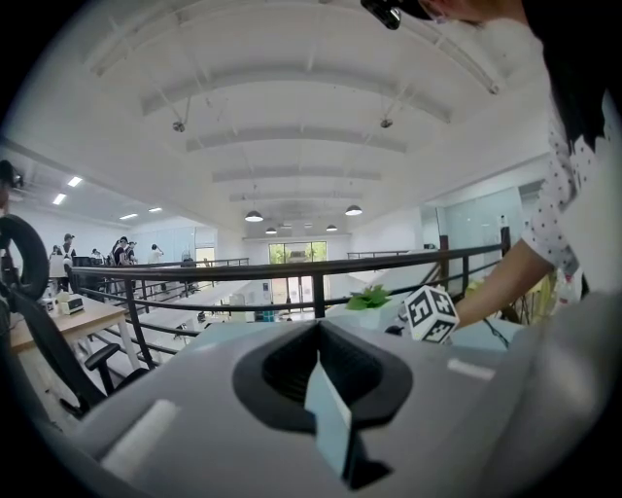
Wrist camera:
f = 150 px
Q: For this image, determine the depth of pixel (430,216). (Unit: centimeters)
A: 442.0 cm.
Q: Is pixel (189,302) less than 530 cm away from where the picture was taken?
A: Yes.
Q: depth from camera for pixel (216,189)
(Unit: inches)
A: 177.2 in.
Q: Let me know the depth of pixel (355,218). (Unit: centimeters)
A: 681.3 cm.
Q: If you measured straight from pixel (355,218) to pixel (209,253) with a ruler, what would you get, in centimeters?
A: 649.4 cm.
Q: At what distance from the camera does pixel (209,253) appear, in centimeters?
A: 495.7 cm.
